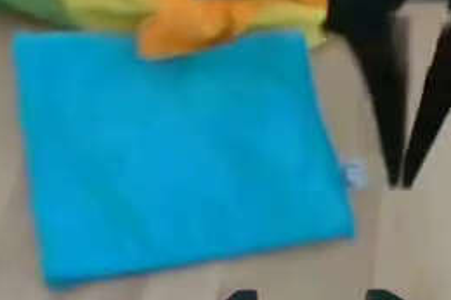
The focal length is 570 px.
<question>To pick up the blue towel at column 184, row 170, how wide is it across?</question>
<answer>0.189 m</answer>
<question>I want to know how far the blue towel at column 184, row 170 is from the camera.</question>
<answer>0.360 m</answer>
